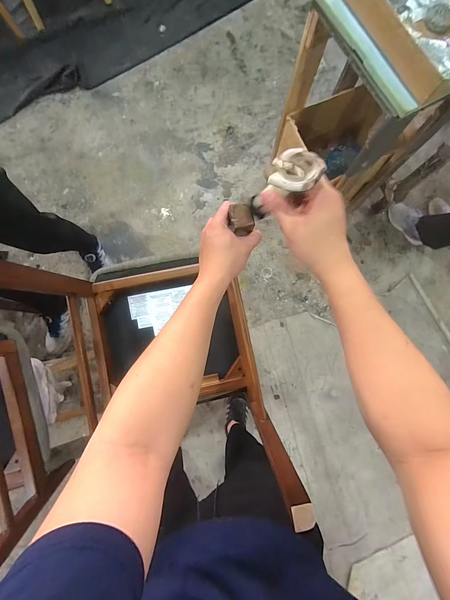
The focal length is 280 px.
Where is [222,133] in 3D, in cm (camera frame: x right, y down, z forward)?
(-1.5, -95.0, 159.9)

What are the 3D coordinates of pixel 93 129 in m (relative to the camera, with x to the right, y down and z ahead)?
(-0.749, -0.971, 1.594)

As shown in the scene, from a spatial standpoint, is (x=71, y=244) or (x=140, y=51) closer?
(x=71, y=244)

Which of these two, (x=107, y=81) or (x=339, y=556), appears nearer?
(x=339, y=556)

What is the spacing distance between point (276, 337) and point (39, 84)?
1.977 m

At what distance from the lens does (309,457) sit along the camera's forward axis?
1.416 metres

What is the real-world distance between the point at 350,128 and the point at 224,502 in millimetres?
1604

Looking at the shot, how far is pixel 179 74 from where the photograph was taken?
5.314 ft

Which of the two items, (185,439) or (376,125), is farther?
(185,439)

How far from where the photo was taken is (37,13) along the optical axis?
1610 mm

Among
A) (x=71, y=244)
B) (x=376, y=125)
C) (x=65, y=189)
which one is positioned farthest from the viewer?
(x=65, y=189)

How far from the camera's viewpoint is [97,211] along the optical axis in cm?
153.0

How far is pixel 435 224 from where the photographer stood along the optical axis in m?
1.369

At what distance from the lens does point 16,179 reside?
1.499m

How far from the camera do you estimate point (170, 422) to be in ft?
1.011

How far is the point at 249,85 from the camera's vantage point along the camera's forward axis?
5.253 feet

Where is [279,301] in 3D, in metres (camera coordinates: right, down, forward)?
(0.282, 0.010, 1.453)

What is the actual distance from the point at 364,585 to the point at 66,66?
302.0 cm

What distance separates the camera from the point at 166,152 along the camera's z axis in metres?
1.564

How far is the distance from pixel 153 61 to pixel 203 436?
209.3cm

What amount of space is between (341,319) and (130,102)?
182.5 cm

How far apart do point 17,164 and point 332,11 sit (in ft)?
5.366

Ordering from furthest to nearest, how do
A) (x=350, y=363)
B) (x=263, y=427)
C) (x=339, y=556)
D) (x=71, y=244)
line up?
1. (x=339, y=556)
2. (x=71, y=244)
3. (x=263, y=427)
4. (x=350, y=363)
